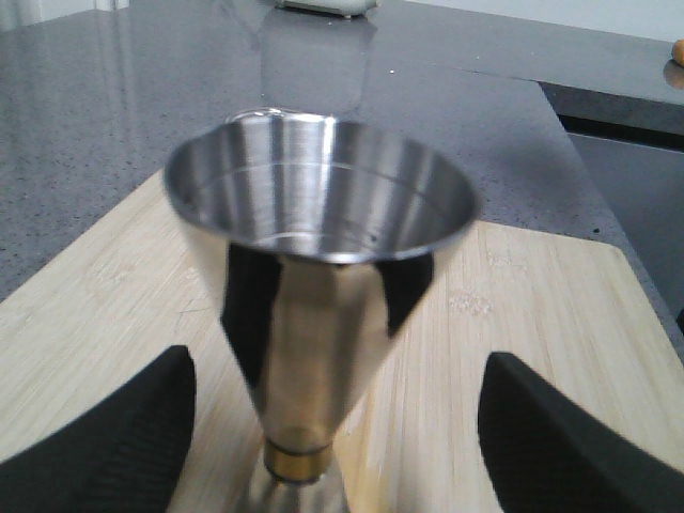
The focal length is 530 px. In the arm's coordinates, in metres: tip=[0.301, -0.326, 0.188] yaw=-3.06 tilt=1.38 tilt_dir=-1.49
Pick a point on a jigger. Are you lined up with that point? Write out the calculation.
Jigger: pixel (324, 221)
Where the gripper would land if lowered vertically: (331, 466)
Offset right in the image: about -0.006 m
Offset up in the image: about 0.011 m
Image right, in the arm's axes = (cos(yaw), sin(yaw)) = (cos(-3.06), sin(-3.06)) = (-0.997, -0.082)
Image up, in the arm's axes = (-sin(yaw), cos(yaw)) = (0.082, -0.997)
Move = offset right * image right + offset up * image up = -0.006 * (-0.997, -0.082) + 0.011 * (0.082, -0.997) = (0.007, -0.010) m
Target = tip + move = (0.301, -0.326) + (0.007, -0.010) = (0.308, -0.336) m
Length of the move = sqrt(0.007^2 + (-0.010)^2) = 0.012 m
Lined up (within 0.02 m)? 0.012 < 0.02, so yes
